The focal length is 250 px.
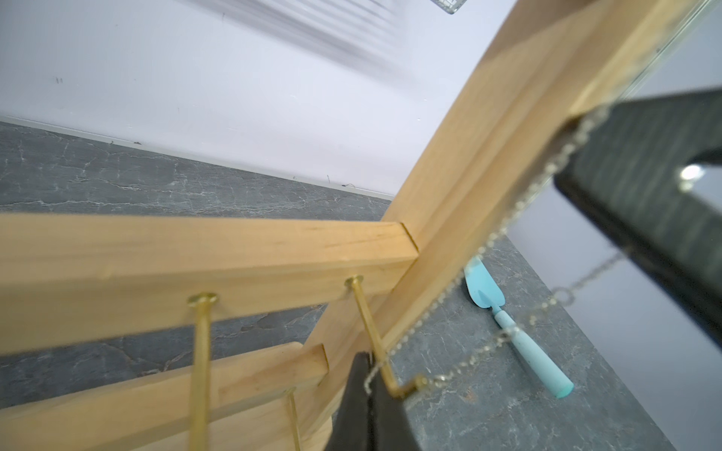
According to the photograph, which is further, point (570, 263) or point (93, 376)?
point (570, 263)

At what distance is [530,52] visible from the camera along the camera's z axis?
62 millimetres

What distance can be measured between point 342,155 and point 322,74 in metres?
0.121

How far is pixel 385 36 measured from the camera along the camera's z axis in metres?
0.344

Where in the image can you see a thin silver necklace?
(504,222)

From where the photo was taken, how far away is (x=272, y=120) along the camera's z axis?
1.226ft

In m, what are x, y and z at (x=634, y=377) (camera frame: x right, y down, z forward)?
(0.421, 0.226, 0.393)

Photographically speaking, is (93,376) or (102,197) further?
(102,197)

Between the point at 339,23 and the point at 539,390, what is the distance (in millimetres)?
494

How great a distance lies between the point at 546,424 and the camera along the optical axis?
11.01 inches

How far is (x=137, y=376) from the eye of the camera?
175 millimetres

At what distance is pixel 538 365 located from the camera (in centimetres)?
30.6

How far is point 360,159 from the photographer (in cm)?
45.2

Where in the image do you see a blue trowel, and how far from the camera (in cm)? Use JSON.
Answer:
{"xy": [519, 339], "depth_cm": 32.9}

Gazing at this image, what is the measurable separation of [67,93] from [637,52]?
484mm

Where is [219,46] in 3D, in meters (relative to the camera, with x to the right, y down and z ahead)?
(-0.175, -0.199, 0.306)

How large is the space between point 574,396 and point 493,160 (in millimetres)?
415

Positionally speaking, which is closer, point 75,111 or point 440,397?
point 440,397

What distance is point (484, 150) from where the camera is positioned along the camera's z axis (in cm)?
7.2
